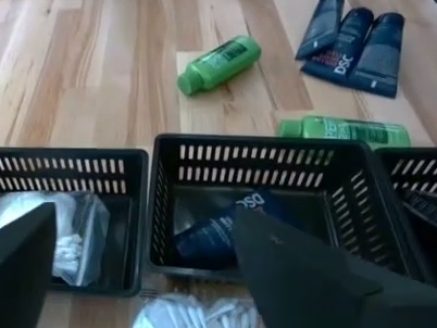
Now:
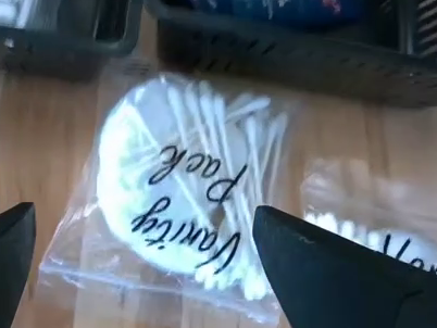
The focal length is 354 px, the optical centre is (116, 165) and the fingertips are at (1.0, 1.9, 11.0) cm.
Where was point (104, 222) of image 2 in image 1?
out of view
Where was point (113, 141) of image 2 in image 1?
out of view
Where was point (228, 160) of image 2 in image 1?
out of view
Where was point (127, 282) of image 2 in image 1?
out of view
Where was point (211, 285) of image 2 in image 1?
out of view
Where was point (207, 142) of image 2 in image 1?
out of view
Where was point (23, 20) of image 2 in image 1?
[81, 271]
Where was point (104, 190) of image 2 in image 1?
out of view
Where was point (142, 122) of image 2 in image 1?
out of view
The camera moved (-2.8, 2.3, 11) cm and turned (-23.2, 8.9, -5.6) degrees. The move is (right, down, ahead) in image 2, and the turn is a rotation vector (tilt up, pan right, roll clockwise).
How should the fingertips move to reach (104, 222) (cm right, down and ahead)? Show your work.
Same point in image 1: out of view, so can't triangulate
Depth ≈ 13.5 cm
Right of the camera = (x - centre x) * depth / focal length = (104 - 116) * 13.5 / 354 = -0.5 cm
Down from the camera = (y - centre y) * depth / focal length = (222 - 165) * 13.5 / 354 = 2.2 cm
Offset = (right, down, depth) - fingertips = (-0.5, 2.2, 13.5) - (1.0, 1.9, 11.0) = (-1.5, 0.3, 2.5) cm
Between the fingers? no
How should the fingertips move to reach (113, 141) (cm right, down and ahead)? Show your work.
Same point in image 1: out of view, so can't triangulate
Depth ≈ 13.4 cm
Right of the camera = (x - centre x) * depth / focal length = (113 - 116) * 13.4 / 354 = -0.1 cm
Down from the camera = (y - centre y) * depth / focal length = (141 - 165) * 13.4 / 354 = -0.9 cm
Offset = (right, down, depth) - fingertips = (-0.1, -0.9, 13.4) - (1.0, 1.9, 11.0) = (-1.1, -2.8, 2.4) cm
Between the fingers? no
